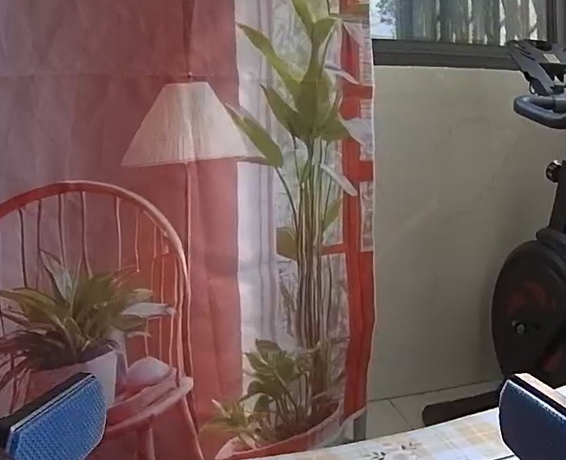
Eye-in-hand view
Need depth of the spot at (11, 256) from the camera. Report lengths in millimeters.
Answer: about 735 mm
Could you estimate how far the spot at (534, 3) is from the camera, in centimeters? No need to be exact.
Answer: about 181 cm
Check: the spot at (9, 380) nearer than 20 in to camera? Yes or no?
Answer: no
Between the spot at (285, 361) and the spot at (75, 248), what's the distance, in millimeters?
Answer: about 505 mm
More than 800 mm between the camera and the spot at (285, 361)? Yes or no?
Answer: yes
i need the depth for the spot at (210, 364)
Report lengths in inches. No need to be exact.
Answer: about 40 in
